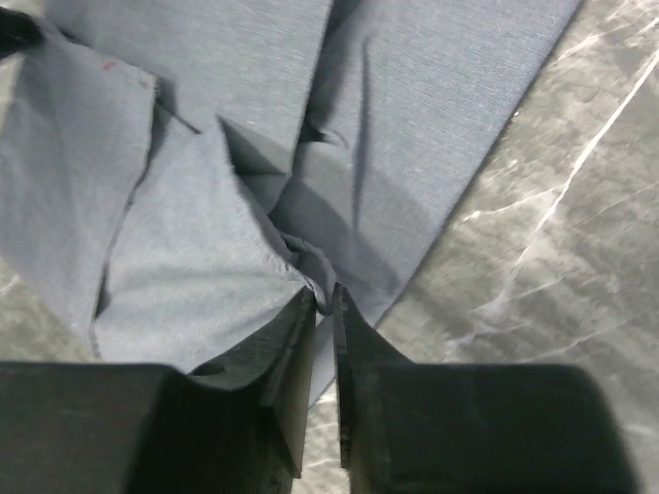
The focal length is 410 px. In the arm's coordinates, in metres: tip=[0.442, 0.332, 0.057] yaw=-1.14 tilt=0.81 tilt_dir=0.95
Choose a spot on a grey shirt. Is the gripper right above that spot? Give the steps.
Grey shirt: at (207, 258)
Spot straight below the gripper: (323, 294)
Error right in the image ≈ -0.056 m
Error up in the image ≈ 0.008 m
Image right, in the arm's axes = (cos(yaw), sin(yaw)) = (cos(-1.14), sin(-1.14)) = (0.418, -0.909)
Image up, in the arm's axes = (-sin(yaw), cos(yaw)) = (0.909, 0.418)
Move = error right × image right + error up × image up = -0.056 × (0.418, -0.909) + 0.008 × (0.909, 0.418) = (-0.016, 0.054) m
Target = tip + move = (0.442, 0.332) + (-0.016, 0.054) = (0.426, 0.386) m
Distance to move = √((-0.016)² + 0.054²) = 0.056 m
Lined up (within 0.02 m)? 0.056 ≥ 0.02, so no
